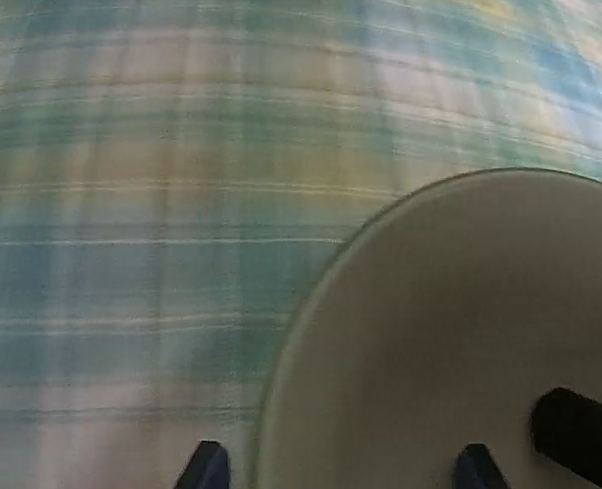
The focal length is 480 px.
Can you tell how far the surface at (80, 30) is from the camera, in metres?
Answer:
0.219 metres
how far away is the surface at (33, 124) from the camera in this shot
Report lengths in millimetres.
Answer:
188 millimetres
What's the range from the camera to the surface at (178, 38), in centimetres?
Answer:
22.5 centimetres
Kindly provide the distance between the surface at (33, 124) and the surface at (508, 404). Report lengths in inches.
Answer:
8.3 inches
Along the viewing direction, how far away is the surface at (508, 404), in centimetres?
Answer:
11.3 centimetres
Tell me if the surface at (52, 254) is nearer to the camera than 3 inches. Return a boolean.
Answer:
false
